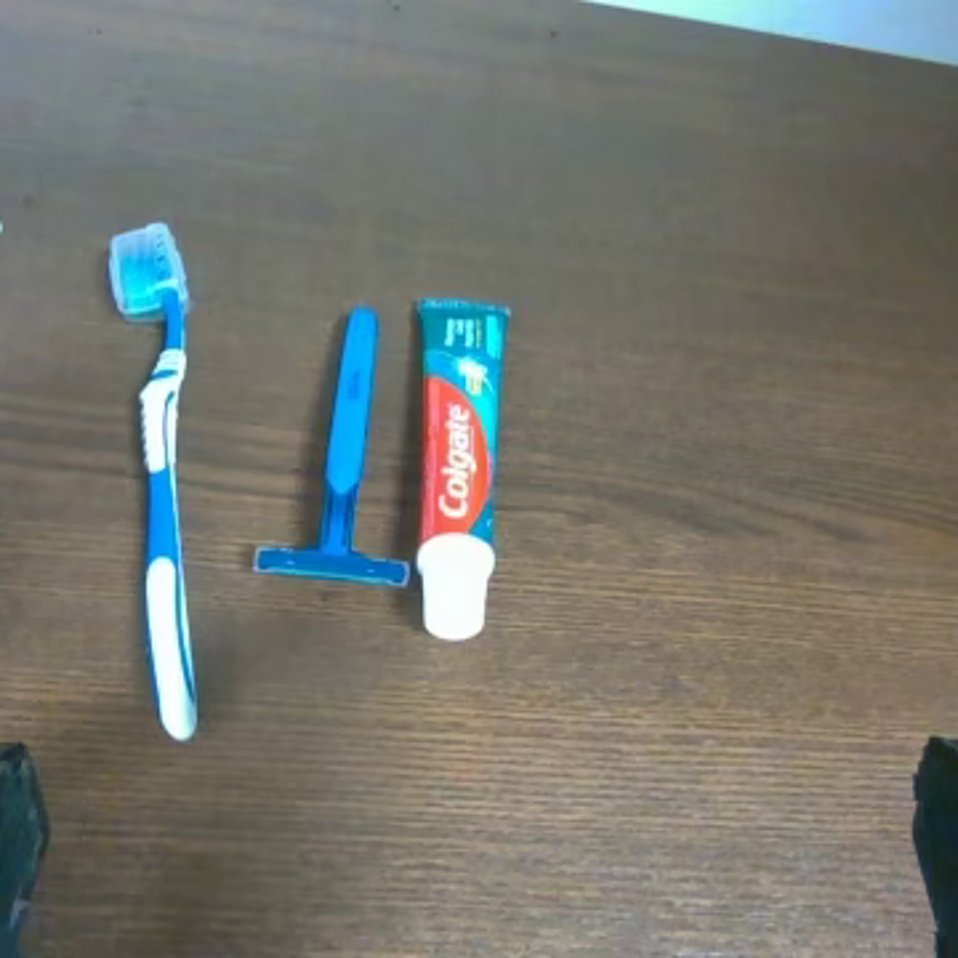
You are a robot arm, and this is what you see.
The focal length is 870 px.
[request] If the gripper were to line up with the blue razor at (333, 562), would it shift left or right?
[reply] Left
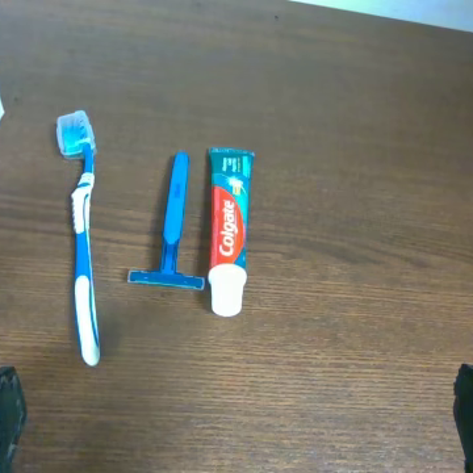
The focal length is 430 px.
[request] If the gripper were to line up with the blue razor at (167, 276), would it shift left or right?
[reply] Left
